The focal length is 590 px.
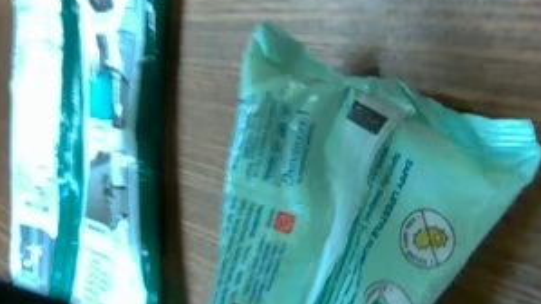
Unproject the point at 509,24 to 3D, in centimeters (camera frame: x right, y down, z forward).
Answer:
(5.7, -3.1, 14.2)

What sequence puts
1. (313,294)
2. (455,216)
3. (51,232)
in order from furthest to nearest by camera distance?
(51,232) → (313,294) → (455,216)

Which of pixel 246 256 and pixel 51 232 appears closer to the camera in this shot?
pixel 246 256

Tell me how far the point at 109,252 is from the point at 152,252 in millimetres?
22

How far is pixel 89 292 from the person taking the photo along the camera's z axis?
0.267 meters

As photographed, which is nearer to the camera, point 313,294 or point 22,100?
point 313,294

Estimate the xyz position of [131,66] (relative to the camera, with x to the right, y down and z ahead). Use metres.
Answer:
(-0.055, -0.034, 0.227)

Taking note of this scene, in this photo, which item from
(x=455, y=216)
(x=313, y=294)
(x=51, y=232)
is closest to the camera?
(x=455, y=216)

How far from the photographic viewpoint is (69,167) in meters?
0.275

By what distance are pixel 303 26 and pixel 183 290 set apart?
0.121 metres

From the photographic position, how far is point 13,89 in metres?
0.313

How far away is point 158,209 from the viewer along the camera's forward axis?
0.244 m

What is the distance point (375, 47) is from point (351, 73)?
0.011 meters

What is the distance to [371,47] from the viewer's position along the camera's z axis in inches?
6.65

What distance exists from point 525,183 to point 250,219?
0.220ft

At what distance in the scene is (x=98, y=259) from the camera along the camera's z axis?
25.9 centimetres

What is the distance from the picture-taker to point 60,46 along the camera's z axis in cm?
27.6

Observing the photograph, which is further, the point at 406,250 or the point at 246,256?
the point at 246,256

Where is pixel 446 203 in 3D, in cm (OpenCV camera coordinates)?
(3.8, 1.1, 13.0)

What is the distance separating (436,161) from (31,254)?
0.250m

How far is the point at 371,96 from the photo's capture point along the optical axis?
0.465 feet

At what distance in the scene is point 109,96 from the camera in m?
0.237

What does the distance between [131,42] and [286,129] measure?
103 mm
